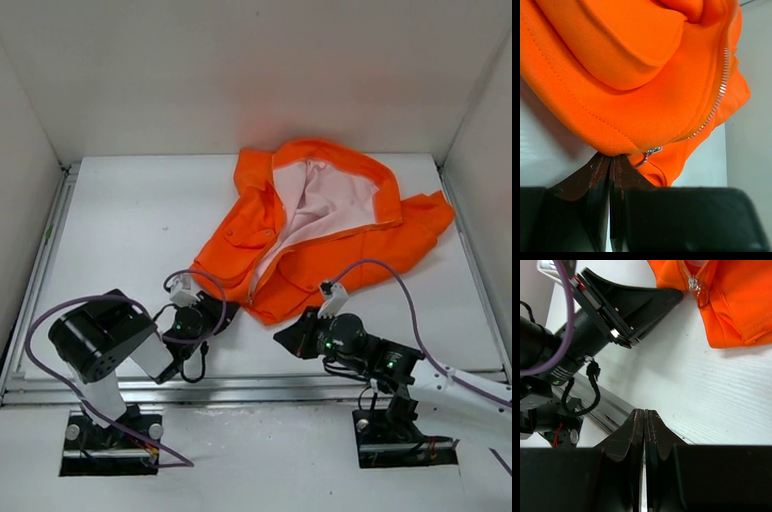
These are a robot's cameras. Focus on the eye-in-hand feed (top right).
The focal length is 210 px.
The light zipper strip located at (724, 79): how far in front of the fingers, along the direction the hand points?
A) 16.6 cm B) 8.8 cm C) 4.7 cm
C) 4.7 cm
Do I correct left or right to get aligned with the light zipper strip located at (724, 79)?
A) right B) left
A) right
